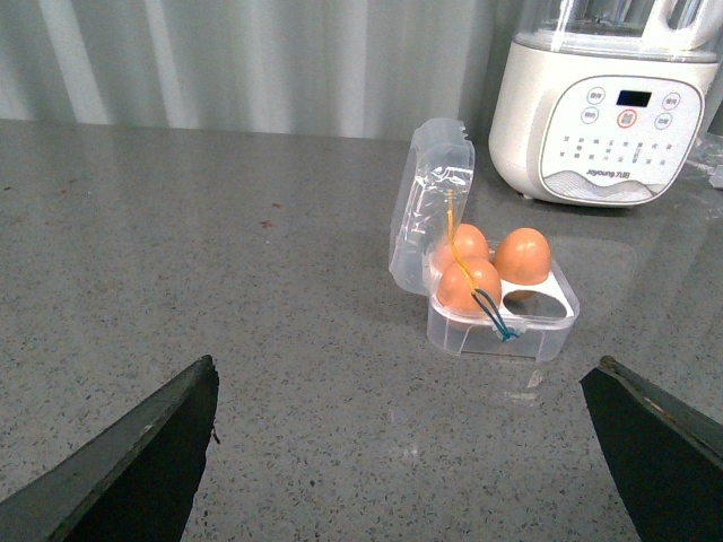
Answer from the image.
[request] How far apart sideways are the gripper tips and the egg near column 453, row 288, and in what direction?
[reply] right: 52 millimeters
[request] If the end effector travels 400 millimeters straight along where it's pointed, does it stop short of the egg near column 453, row 288? (Y/N)
[reply] N
